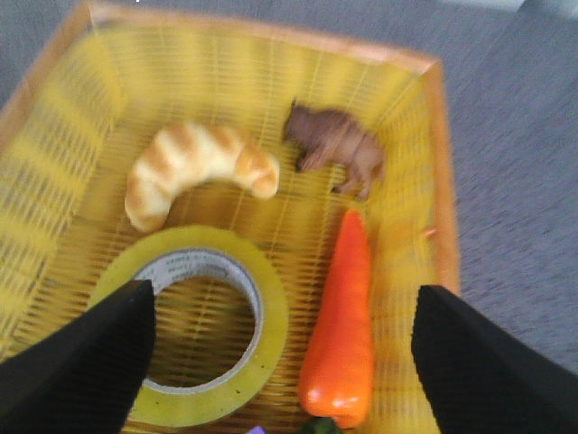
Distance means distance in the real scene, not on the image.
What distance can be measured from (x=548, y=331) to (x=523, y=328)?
1.9cm

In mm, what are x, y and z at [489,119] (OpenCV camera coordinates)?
(185, -78, 406)

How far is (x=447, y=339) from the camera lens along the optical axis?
0.314ft

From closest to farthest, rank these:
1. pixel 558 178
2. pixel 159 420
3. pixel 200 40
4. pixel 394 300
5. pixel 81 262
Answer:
pixel 159 420 < pixel 394 300 < pixel 81 262 < pixel 200 40 < pixel 558 178

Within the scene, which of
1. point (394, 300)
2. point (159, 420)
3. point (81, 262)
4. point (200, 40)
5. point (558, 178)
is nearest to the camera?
point (159, 420)

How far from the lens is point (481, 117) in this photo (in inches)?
16.01

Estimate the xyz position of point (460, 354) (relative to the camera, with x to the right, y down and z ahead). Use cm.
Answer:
(3.5, 3.0, 9.0)

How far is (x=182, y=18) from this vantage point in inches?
13.52

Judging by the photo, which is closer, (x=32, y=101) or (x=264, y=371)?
(x=264, y=371)

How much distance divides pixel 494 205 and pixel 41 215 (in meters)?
0.340

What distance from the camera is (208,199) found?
337 mm

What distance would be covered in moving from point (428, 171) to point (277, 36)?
0.154m

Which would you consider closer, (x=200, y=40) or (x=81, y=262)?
(x=81, y=262)

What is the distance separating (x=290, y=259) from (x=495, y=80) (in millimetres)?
275

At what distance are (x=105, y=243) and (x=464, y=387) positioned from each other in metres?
0.280

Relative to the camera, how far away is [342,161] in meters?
0.340

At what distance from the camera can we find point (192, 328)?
297 millimetres

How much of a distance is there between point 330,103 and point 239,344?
0.202 m

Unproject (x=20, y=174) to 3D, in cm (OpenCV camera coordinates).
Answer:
(-16.7, -2.0, 28.3)

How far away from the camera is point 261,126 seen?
1.204ft

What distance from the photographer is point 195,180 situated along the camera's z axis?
1.063ft

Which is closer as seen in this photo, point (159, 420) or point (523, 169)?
point (159, 420)

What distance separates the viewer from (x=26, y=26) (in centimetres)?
40.6
